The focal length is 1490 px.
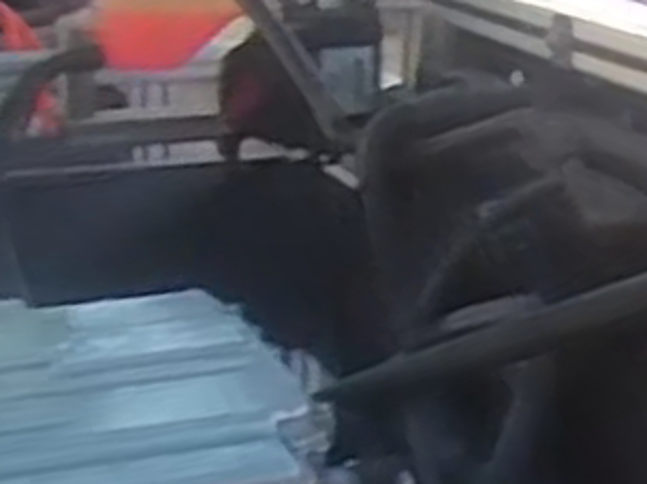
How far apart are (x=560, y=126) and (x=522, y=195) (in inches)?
2.86

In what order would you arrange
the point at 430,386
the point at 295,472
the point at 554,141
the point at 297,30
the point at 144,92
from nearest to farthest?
the point at 295,472 < the point at 430,386 < the point at 554,141 < the point at 297,30 < the point at 144,92

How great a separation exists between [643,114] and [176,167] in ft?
2.216

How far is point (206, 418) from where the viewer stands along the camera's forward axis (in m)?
0.727

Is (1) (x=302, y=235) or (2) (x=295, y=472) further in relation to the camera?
(1) (x=302, y=235)

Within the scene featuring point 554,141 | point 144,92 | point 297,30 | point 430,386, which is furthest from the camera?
point 144,92

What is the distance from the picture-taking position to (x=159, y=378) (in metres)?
0.766

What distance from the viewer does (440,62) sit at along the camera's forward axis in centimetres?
124.1

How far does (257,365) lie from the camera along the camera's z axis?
779mm

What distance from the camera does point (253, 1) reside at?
4.105 feet

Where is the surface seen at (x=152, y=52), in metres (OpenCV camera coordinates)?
(-0.155, -0.173, 1.356)

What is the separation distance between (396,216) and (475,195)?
6.0cm

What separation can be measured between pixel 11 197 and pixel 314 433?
3.171 feet

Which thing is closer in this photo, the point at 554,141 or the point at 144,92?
the point at 554,141

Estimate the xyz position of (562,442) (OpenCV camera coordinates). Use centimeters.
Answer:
(13.7, 11.5, 85.7)

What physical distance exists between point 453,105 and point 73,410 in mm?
437

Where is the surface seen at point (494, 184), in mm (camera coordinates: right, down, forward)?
(122, -41, 1062)

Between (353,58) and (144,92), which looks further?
(144,92)

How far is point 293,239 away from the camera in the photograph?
1674mm

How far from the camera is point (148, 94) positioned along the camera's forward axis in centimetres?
159.0

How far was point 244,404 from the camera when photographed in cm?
74.1

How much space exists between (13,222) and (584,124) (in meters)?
0.787

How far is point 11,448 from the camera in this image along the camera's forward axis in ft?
2.273
